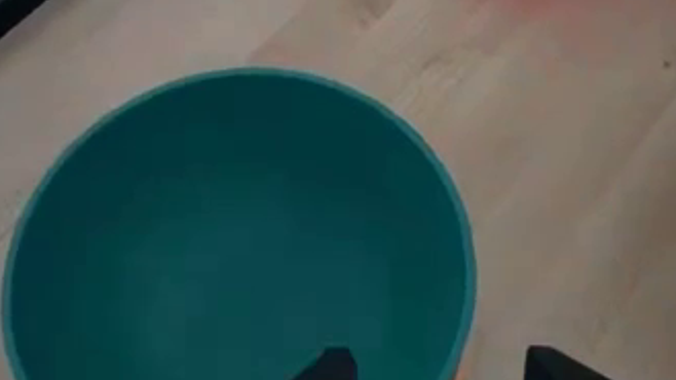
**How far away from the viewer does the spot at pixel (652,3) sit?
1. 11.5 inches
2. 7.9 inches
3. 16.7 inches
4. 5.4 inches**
3

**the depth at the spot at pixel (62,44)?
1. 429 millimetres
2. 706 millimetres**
1

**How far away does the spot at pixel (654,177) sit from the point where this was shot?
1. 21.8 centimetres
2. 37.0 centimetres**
2

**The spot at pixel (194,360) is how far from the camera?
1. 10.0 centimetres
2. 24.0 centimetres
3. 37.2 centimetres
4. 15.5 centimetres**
2

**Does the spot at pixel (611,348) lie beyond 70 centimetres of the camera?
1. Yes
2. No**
2

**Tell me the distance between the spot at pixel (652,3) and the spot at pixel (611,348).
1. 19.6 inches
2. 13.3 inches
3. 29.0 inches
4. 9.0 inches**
4

